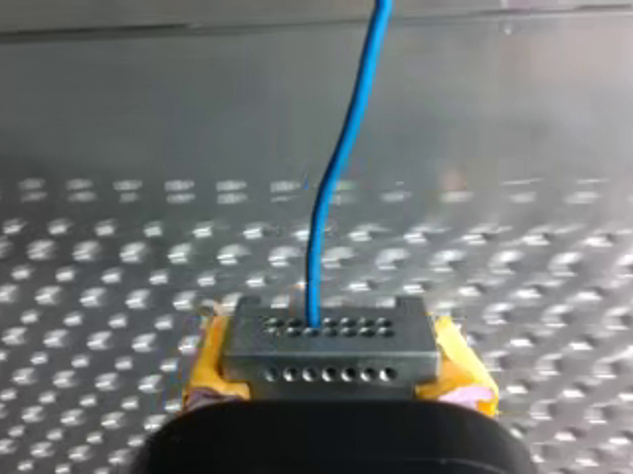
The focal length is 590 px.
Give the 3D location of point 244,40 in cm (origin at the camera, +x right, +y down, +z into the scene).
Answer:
(-2.4, -6.4, 19.8)

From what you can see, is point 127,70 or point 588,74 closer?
point 588,74

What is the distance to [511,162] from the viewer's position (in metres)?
0.195

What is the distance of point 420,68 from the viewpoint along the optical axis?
0.625 ft

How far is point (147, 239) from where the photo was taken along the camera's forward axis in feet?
0.754

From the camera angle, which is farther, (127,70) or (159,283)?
(159,283)

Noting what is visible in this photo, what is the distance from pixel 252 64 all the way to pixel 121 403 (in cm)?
15.7

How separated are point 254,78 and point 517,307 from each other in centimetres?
12.2

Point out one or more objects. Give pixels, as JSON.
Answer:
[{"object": "blue cable", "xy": [343, 166]}]

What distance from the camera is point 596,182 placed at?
0.192m

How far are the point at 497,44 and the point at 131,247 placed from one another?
0.150 metres

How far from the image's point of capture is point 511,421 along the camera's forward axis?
0.228 meters

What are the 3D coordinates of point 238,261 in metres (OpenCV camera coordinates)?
(-0.030, 0.009, 0.226)

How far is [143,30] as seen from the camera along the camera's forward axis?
0.665 feet

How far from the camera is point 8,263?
24.5 centimetres

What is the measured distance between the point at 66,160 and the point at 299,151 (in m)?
0.089

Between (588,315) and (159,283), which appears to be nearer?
(588,315)

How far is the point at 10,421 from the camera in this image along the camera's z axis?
0.899ft
